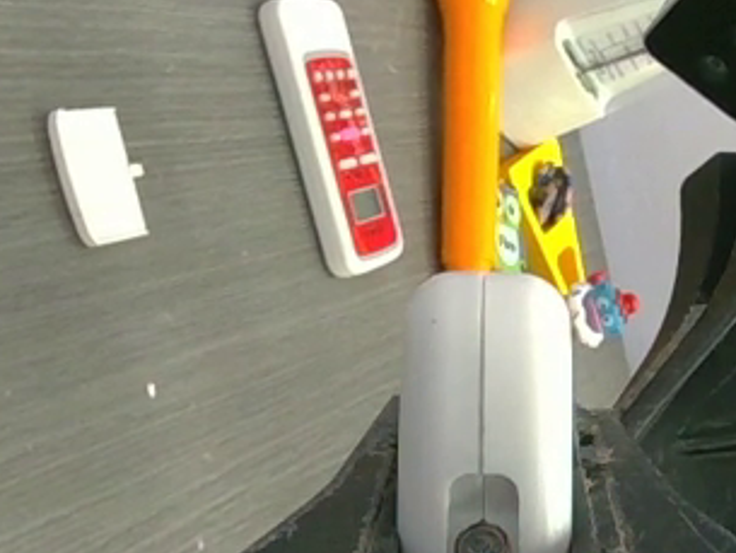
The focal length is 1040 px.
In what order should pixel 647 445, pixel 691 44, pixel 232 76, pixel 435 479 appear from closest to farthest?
1. pixel 435 479
2. pixel 647 445
3. pixel 691 44
4. pixel 232 76

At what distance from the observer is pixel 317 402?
1.595ft

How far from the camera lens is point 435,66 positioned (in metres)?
0.64

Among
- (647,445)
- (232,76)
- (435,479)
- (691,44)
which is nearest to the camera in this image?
(435,479)

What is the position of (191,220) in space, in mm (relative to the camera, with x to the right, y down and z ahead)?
(-69, -22, 436)

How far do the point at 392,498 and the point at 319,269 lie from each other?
1.312 feet

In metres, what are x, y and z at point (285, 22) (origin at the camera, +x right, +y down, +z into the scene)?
(-0.036, -0.117, 0.491)

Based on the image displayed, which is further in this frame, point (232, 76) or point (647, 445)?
point (232, 76)

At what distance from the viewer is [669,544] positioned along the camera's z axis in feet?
0.28

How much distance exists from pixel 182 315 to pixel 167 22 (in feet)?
0.40

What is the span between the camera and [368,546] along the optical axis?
0.304 ft

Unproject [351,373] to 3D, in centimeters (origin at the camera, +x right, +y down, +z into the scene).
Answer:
(-0.6, 4.7, 51.1)

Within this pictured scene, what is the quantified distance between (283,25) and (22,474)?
23.7cm

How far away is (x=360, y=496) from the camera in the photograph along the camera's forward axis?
10.4 centimetres

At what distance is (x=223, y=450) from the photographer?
1.406 ft

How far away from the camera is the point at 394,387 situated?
0.54 metres

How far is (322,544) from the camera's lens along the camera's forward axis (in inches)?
3.60

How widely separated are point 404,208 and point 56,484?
27.1cm

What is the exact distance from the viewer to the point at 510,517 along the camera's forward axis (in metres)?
0.10

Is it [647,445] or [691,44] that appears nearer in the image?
[647,445]

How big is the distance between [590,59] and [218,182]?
1.002 ft

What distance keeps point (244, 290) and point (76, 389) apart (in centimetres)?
10.0
